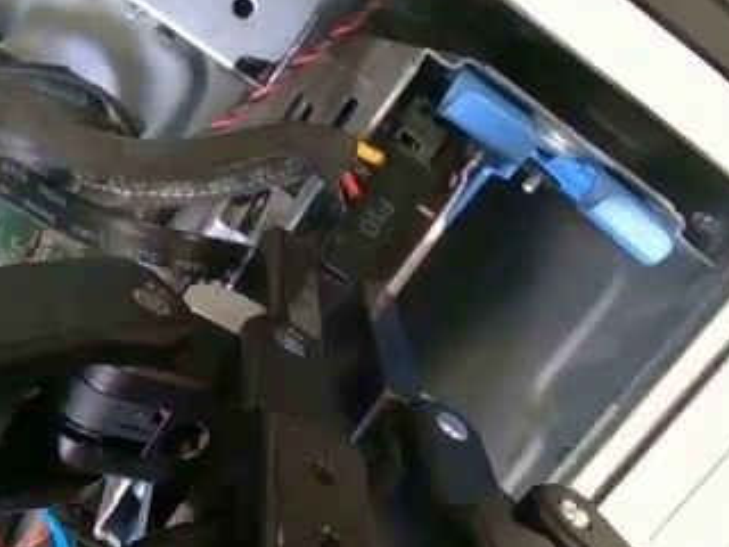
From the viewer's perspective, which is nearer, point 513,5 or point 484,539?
point 484,539

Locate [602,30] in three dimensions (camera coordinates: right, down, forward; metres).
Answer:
(0.036, -0.037, 0.145)

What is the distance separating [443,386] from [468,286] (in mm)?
35

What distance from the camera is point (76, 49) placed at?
0.285 m

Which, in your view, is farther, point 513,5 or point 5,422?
point 513,5

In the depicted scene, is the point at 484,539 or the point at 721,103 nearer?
the point at 484,539

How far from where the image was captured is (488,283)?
0.834 ft

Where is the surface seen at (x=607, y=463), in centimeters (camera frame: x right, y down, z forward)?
(4.5, 3.6, 17.1)

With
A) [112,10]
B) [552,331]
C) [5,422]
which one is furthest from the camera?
[112,10]

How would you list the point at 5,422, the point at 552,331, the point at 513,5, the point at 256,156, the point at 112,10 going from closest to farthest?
the point at 5,422 < the point at 513,5 < the point at 256,156 < the point at 552,331 < the point at 112,10

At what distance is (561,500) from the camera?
0.121 m

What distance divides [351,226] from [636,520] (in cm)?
25.9

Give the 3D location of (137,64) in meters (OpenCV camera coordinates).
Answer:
(-0.073, -0.067, 0.290)

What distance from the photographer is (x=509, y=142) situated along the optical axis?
15.8cm

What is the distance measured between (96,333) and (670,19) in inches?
3.97

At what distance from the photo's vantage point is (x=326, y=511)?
3.40 inches

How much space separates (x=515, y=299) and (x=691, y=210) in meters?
0.072

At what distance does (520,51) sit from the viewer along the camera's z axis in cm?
16.3

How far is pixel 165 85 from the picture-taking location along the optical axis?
293 millimetres

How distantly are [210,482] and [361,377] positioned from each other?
40 millimetres

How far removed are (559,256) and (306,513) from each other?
159 mm

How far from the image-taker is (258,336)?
4.67 inches

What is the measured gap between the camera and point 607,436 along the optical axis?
6.77 inches
